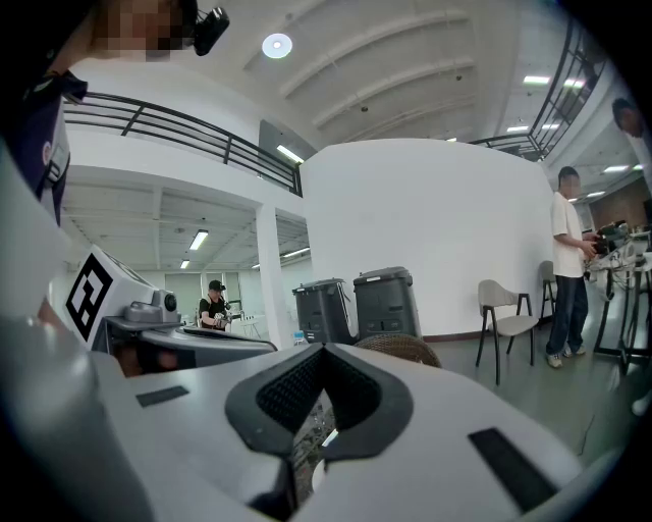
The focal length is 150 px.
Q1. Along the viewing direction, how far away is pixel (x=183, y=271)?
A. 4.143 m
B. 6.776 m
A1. A

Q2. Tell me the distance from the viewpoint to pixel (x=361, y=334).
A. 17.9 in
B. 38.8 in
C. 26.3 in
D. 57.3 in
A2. D

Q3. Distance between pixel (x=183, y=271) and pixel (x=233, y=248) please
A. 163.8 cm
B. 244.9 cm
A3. B

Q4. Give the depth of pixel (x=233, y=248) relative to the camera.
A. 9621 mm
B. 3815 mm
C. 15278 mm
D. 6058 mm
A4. B

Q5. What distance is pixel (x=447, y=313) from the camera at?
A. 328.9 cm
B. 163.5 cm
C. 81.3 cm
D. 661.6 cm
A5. B

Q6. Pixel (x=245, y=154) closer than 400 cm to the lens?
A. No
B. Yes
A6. B

